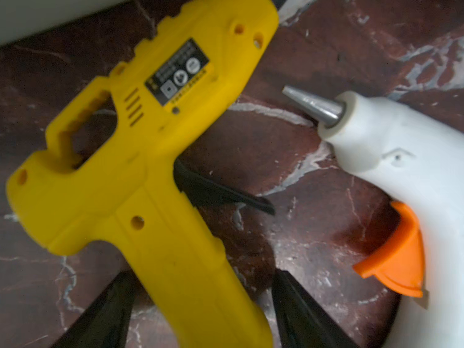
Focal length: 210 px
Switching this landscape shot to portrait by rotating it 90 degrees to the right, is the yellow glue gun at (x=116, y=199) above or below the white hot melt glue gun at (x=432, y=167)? Above
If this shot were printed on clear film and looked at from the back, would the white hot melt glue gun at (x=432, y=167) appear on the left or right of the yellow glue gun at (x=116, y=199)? Left
